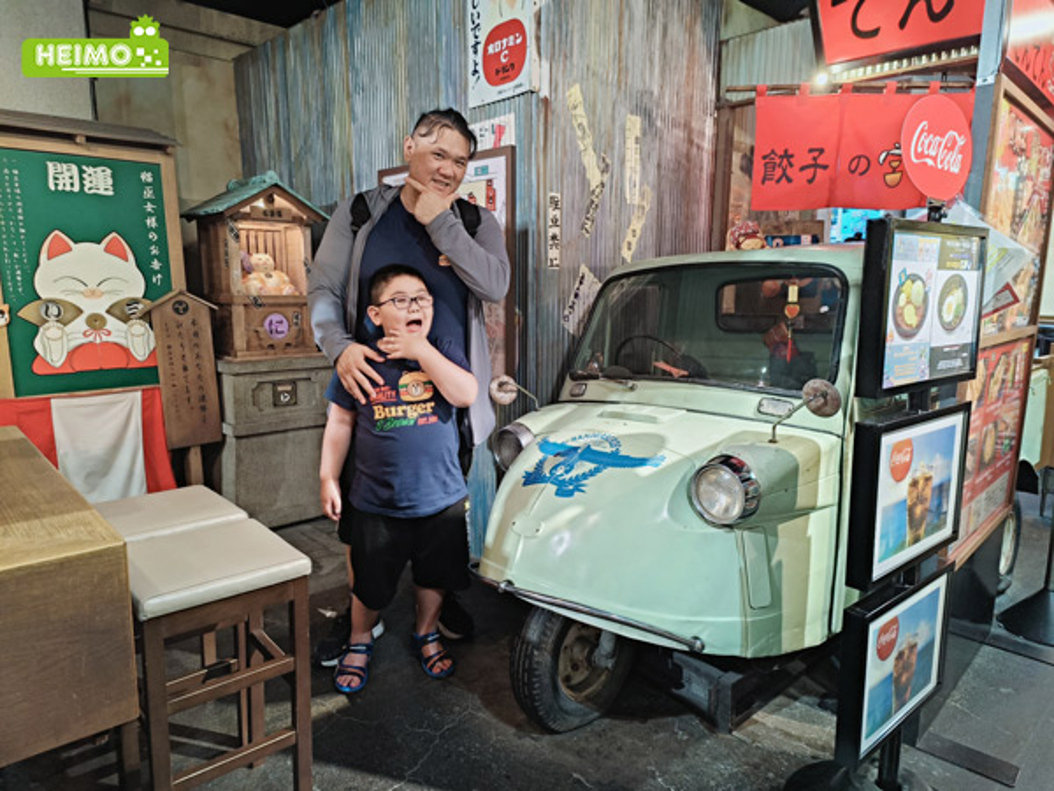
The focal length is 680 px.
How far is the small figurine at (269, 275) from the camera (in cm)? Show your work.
Endpoints: (243, 287), (296, 288)
True span ≈ 34.7 cm
Apparent span = √((296 − 243)² + (288 − 287)²) = 53 px
Distance = focal length × true span / apparent span = 680 × 34.7 / 53 = 445.2 cm
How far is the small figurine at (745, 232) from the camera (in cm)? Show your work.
Endpoints: (726, 242), (765, 242)
True span ≈ 22.6 cm
Apparent span = 765 − 726 = 39 px
Distance = focal length × true span / apparent span = 680 × 22.6 / 39 = 394.1 cm
